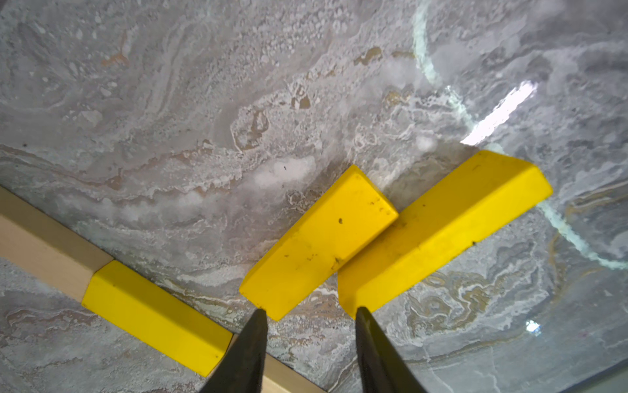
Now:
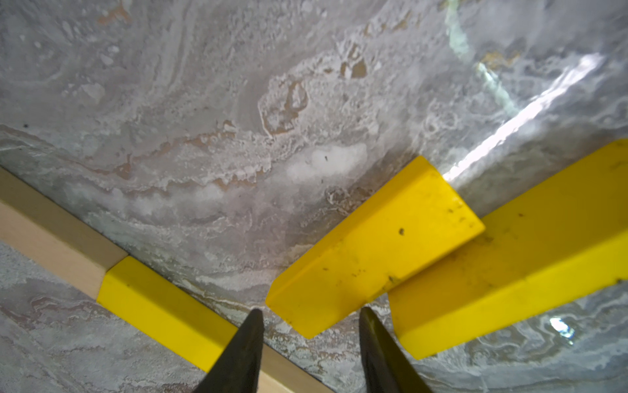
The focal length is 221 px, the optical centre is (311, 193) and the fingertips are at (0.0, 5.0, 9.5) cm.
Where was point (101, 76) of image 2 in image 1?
[100, 104]
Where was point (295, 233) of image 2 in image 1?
[263, 230]
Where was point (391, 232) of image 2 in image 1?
[333, 222]
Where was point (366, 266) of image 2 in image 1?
[317, 251]
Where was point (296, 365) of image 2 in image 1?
[270, 354]
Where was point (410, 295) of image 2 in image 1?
[352, 272]
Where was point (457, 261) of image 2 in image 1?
[383, 242]
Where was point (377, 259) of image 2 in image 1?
[325, 245]
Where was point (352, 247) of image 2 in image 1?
[306, 235]
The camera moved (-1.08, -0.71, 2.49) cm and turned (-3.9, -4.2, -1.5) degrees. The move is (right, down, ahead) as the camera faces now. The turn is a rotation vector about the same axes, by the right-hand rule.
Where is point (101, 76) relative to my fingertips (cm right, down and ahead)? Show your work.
Same point in image 1: (100, 104)
Lens distortion: small
With the camera's turn undone = (100, 104) rotated by (3.9, 4.2, 1.5) degrees = (126, 87)
Parallax in x = 126 - 101 = 25 px
Pixels from centre = 126 - 311 = -185 px
Depth = (focal length × move right - pixels from centre × move ahead) / parallax = (221 × (-1.08) - (-185) × 2.49) / 25 = (-238.68 - (-460.65)) / 25 = 221.97 / 25 = 8.9 cm
Right of the camera ≈ -8.5 cm
Down from the camera ≈ -4.4 cm
Offset = (right, down, depth) - fingertips = (-8.5, -4.4, 8.9) - (0.0, 5.0, 9.5) = (-8.5, -9.4, -0.6) cm
Between the fingers? no
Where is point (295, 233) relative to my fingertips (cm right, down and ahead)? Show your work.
Same point in image 1: (263, 230)
Lens distortion: small
With the camera's turn undone = (263, 230) rotated by (3.9, 4.2, 1.5) degrees = (279, 213)
Parallax in y = 213 - 233 = -20 px
Pixels from centre = 213 - 193 = 20 px
Depth = (focal length × move down - pixels from centre × move ahead) / parallax = (221 × (-0.71) - 20 × 2.49) / (-20) = (-156.91 - 49.8) / (-20) = -206.71 / (-20) = 10.3 cm
Right of the camera ≈ -0.8 cm
Down from the camera ≈ 1.7 cm
Offset = (right, down, depth) - fingertips = (-0.8, 1.7, 10.3) - (0.0, 5.0, 9.5) = (-0.8, -3.3, 0.8) cm
Between the fingers? no
